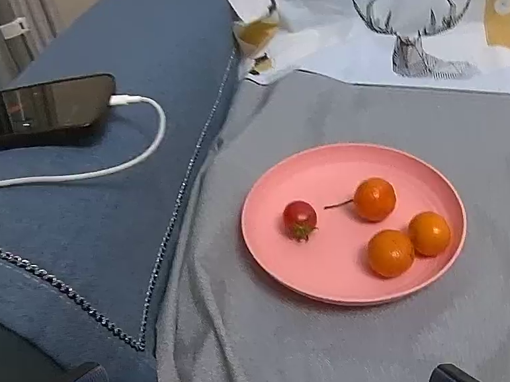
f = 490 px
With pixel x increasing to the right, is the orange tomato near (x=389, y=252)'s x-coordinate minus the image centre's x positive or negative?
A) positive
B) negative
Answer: A)
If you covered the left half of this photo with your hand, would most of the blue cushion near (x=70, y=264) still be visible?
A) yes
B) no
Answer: B)
